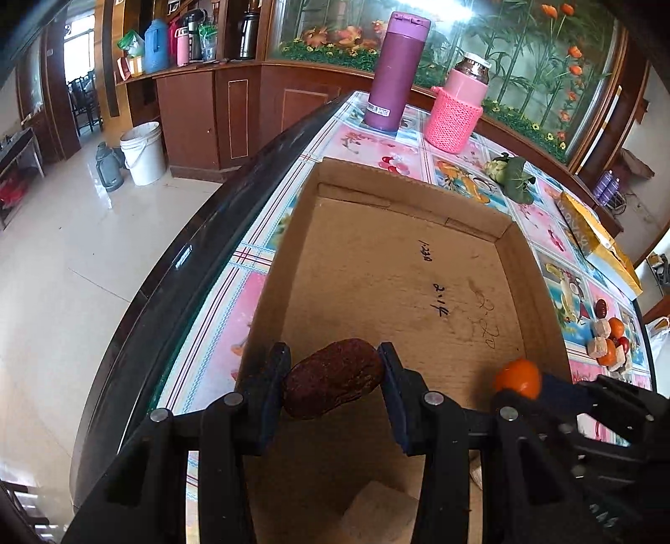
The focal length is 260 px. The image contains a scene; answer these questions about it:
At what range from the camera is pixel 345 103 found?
0.392 metres

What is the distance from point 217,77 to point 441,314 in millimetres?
1372

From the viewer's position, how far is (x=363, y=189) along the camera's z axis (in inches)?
8.60

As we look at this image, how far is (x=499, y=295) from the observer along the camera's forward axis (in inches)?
7.58

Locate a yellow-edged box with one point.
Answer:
[599,247]

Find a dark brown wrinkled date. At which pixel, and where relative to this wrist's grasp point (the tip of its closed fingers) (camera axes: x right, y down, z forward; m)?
(333,379), offset (0.000, 0.004, -0.033)

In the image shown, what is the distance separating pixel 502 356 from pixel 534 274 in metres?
0.081

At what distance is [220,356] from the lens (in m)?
0.133

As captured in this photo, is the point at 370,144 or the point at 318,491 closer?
the point at 318,491

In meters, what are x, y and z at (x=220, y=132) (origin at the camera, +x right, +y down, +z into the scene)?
(-0.606, -0.802, 1.118)

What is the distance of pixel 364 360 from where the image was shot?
0.340 ft

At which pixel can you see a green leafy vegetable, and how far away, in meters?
(513, 178), 0.307 meters

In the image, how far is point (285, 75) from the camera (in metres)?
0.940

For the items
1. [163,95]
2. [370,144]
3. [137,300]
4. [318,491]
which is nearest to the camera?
[318,491]

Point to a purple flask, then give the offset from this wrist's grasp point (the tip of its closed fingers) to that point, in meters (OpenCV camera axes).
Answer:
(395,66), offset (0.093, -0.357, 0.146)

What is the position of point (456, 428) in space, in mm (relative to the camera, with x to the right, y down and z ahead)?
(36, 43, 60)

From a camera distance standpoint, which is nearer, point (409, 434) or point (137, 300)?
point (409, 434)

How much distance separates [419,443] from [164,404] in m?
0.129

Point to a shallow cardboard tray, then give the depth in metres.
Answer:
(419, 200), 0.219 metres

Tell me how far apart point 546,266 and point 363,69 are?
119.2 centimetres

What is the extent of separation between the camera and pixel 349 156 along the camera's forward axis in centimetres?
28.6

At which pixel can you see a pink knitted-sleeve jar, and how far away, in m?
(459, 108), 0.296 m

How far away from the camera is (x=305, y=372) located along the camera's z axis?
9.9cm
